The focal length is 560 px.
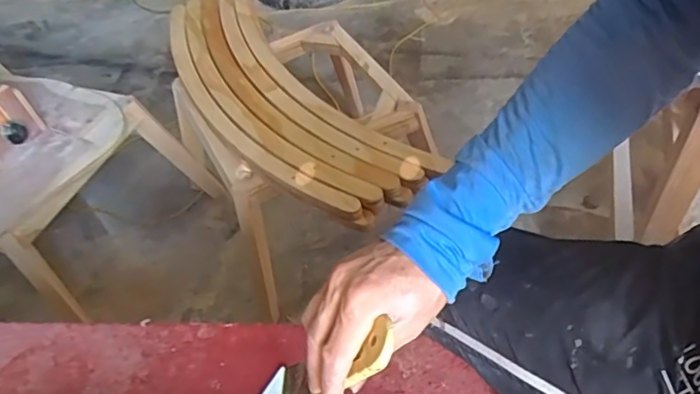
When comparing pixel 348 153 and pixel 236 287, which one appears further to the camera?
pixel 236 287

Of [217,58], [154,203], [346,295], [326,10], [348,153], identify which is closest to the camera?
[346,295]

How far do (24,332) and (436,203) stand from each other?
489mm

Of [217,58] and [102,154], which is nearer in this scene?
[102,154]

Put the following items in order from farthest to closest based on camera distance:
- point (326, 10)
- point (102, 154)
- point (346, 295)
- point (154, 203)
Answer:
point (326, 10) > point (154, 203) > point (102, 154) > point (346, 295)

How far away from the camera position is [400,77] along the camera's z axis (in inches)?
79.52

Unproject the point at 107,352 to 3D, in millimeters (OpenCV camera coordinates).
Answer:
(-249, 164, 604)

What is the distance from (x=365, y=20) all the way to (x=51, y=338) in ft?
6.30

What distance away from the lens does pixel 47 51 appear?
7.887 ft

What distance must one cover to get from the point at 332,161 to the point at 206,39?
0.59m

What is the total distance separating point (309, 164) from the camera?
1123mm

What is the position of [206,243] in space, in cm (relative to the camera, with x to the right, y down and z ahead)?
(-40.1, 13.9, 165.4)

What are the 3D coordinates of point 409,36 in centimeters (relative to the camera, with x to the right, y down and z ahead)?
(23.9, -61.0, 219.6)

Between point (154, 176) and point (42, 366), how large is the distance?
1.31 m

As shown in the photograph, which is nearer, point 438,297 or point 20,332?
point 438,297

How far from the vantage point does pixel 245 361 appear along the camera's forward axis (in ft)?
1.86

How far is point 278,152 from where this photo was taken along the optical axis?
3.830 feet

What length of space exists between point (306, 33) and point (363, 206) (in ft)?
2.17

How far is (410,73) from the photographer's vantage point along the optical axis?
2.04m

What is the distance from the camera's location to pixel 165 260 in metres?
1.63

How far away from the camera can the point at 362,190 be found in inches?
41.68

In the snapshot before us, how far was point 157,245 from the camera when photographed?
1.65 meters

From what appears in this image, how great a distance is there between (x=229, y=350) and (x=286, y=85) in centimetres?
83.1
